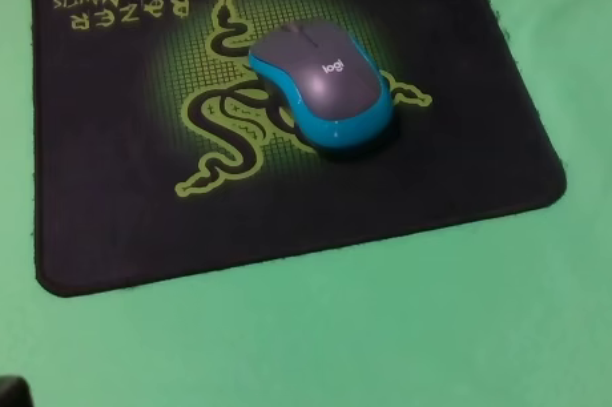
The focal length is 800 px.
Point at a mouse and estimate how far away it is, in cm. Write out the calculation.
Location: (322, 84)
Opposite edges: (290, 108), (366, 50)
Span in the image = √((366 - 290)² + (108 - 50)²) = 96 px
Real span ≈ 5.2 cm
Depth = focal length × real span / span in the image = 800 × 5.2 / 96 = 43.3 cm
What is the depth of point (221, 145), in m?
0.439
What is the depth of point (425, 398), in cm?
36.5
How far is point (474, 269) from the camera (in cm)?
40.1
